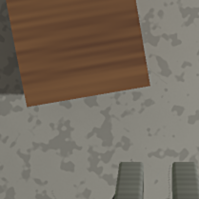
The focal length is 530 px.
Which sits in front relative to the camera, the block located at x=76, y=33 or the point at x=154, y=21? Going with the block located at x=76, y=33.
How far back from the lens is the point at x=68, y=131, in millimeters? It's roughly 269 mm from the lens.
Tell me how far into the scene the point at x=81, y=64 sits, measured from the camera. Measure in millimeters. I'd estimate 214 mm.
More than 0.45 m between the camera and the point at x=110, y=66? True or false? False
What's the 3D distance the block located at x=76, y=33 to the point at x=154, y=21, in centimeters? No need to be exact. It's about 6 cm.
